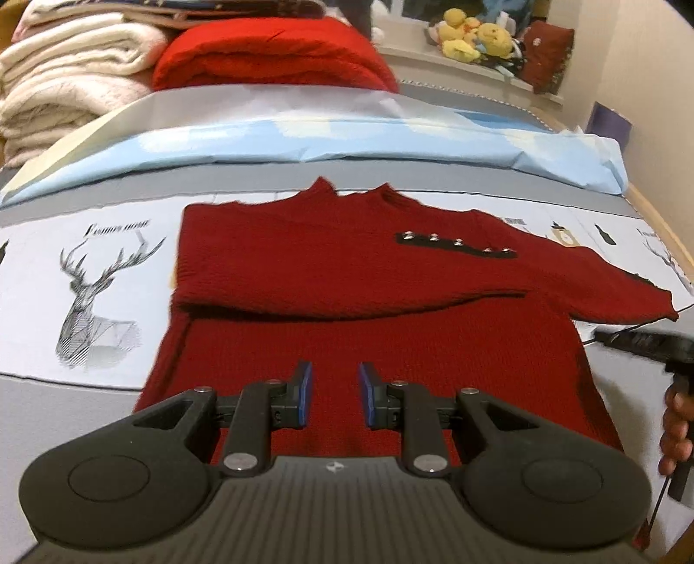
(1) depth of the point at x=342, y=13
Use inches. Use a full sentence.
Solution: Along the camera's viewing axis, the point at x=342, y=13 is 25.8 inches out.
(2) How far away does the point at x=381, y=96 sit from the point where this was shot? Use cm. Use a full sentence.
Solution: The estimated depth of the point at x=381, y=96 from the camera is 65.4 centimetres.
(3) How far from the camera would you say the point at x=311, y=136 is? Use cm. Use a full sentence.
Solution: The depth of the point at x=311, y=136 is 60.3 centimetres.
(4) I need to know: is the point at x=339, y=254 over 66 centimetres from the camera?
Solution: Nope.
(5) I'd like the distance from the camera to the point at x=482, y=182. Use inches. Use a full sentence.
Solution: The point at x=482, y=182 lies at roughly 22.9 inches from the camera.
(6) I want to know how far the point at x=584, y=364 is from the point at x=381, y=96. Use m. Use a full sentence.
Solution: The 3D distance between the point at x=584, y=364 and the point at x=381, y=96 comes to 0.676 metres.
